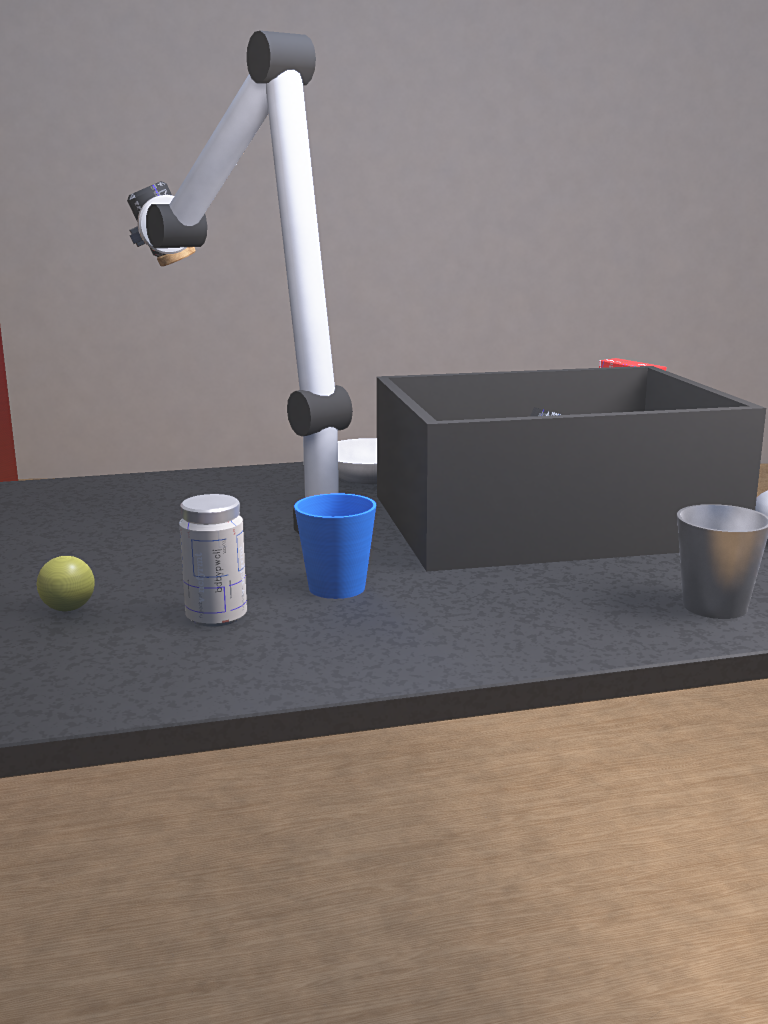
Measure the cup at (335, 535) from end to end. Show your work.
Actual size ≈ 11.8 cm
Endpoints: (335, 494), (335, 598)
Size in the image = 598 - 494 = 104 px
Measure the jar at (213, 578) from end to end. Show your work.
Actual size ≈ 12.9 cm
Endpoints: (209, 494), (216, 625)
Size in the image = √((216 - 209)² + (625 - 494)²) = 131 px
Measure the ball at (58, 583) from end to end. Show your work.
Actual size ≈ 5.5 cm
Endpoints: (37, 583), (94, 583)
Size in the image = 94 - 37 = 57 px
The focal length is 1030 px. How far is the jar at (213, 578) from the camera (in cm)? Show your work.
Distance = focal length · actual size / size in the image = 1030 · 12.9 / 131 = 101.4 cm
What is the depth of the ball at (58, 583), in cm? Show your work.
Distance = focal length · actual size / size in the image = 1030 · 5.5 / 57 = 99.4 cm
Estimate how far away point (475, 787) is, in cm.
210.6
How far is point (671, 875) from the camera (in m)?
1.834
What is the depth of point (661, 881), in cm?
181.9
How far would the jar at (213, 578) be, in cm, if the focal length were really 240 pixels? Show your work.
Distance = focal length · actual size / size in the image = 240 · 12.9 / 131 = 23.6 cm
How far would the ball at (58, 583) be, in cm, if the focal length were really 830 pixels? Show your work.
Distance = focal length · actual size / size in the image = 830 · 5.5 / 57 = 80.1 cm
